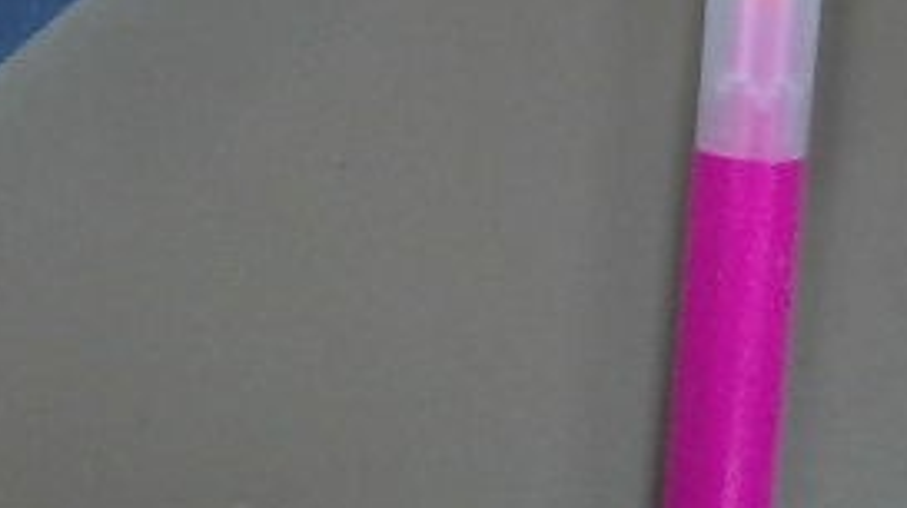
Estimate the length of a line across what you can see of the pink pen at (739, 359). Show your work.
Real size ≈ 1.5 cm
Edge pixels: (677, 354), (786, 364)
Apparent size = √((786 − 677)² + (364 − 354)²) = 109 px
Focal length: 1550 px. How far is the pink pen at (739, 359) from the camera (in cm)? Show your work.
Depth = focal length × real size ÷ apparent size = 1550 × 1.5 ÷ 109 = 21.3 cm
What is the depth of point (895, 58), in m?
0.22
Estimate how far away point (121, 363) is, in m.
0.22
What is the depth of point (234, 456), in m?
0.23
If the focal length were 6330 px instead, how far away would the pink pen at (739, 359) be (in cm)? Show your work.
Depth = focal length × real size ÷ apparent size = 6330 × 1.5 ÷ 109 = 87.1 cm
